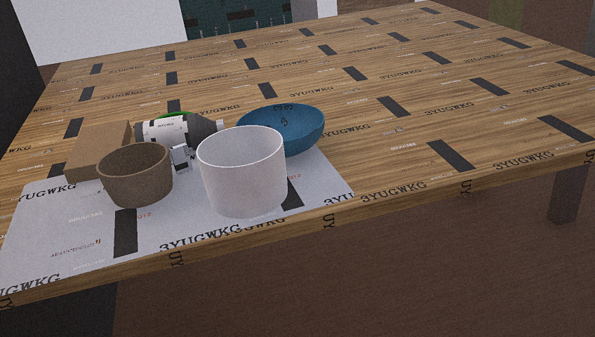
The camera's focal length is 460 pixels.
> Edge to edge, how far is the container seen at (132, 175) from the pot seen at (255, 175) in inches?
2.6 in
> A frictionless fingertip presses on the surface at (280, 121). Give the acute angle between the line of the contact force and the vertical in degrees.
48 degrees
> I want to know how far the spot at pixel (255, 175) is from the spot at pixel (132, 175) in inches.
7.6 in
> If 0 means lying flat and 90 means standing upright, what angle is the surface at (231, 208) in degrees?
87 degrees
